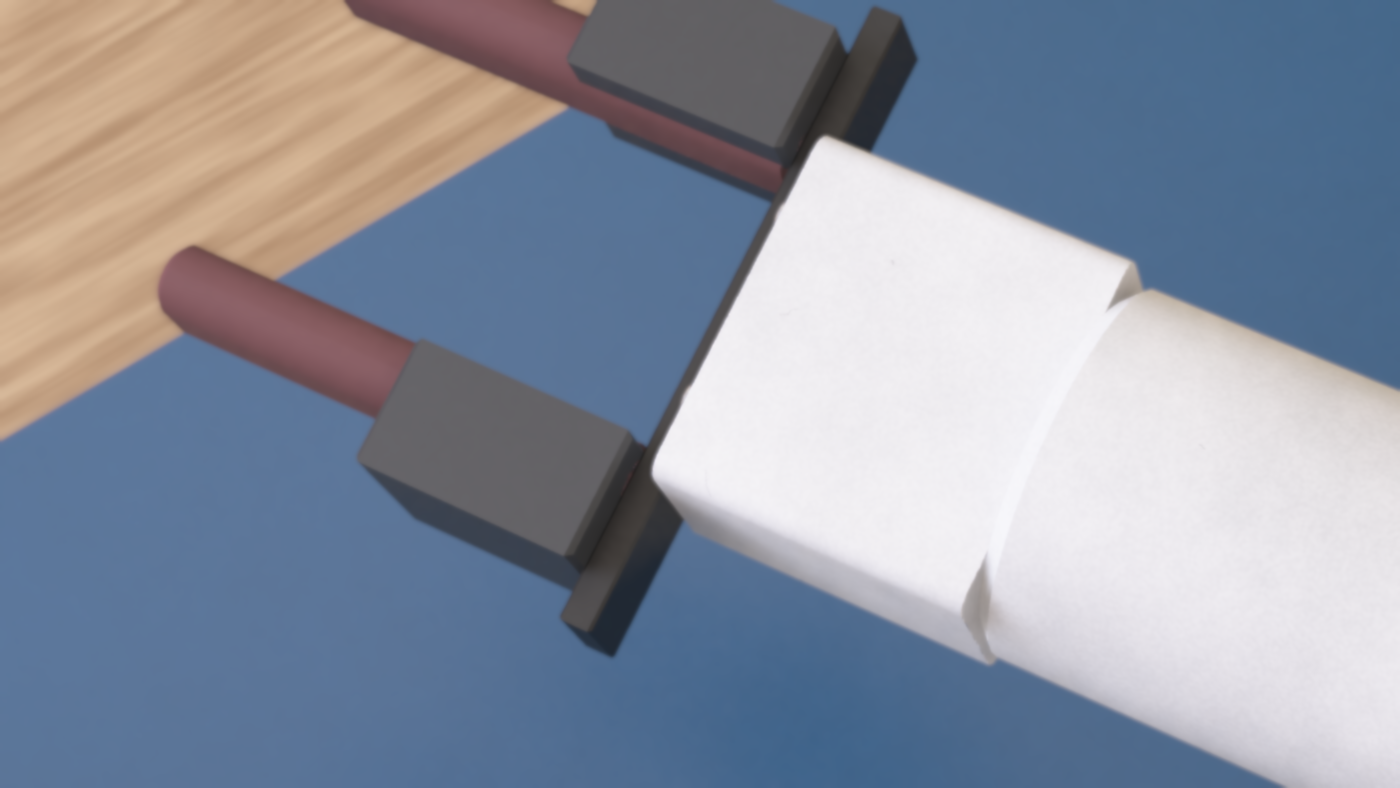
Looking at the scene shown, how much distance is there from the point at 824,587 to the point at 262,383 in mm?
208

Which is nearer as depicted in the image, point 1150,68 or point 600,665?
point 600,665

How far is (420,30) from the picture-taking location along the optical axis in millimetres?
692

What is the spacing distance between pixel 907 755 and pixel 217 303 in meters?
0.192

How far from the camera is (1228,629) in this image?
2.000 feet

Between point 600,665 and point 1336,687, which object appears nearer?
point 1336,687

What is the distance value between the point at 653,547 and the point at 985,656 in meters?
0.057

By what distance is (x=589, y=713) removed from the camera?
2.636ft

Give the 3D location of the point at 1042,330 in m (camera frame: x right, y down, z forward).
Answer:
(0.054, -0.010, 0.636)

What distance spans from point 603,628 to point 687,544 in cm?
16.5

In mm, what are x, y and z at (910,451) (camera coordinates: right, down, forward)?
(33, 9, 635)

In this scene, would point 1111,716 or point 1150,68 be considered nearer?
point 1111,716

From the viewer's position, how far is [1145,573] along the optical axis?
0.613 metres

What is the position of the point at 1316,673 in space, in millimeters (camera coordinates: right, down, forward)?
(92, 42, 605)

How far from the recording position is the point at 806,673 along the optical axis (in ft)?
2.642

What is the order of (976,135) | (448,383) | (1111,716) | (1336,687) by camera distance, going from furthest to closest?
(976,135), (1111,716), (448,383), (1336,687)

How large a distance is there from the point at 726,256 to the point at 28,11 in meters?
1.101

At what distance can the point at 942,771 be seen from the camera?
795mm

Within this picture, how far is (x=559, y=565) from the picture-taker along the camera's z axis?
65.6cm

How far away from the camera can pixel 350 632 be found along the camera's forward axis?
813mm

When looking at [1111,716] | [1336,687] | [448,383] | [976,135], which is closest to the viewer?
[1336,687]

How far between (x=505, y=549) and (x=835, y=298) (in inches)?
2.83

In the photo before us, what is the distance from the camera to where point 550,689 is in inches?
31.73
